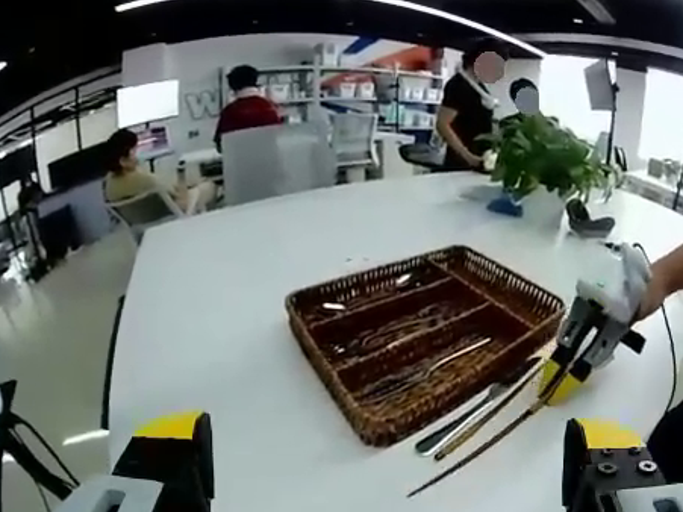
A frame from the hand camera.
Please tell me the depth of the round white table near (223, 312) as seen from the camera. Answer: 50.8 centimeters.
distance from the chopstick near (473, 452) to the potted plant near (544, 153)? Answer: 74.5 centimeters.
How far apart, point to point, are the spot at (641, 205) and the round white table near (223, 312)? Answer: 184.6 centimeters.
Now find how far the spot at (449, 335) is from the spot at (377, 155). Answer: 313.2 centimeters.
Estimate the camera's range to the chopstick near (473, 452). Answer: 25.8 centimeters.
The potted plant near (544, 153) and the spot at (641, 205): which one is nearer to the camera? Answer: The potted plant near (544, 153).
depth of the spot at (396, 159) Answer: 330.5 centimeters.
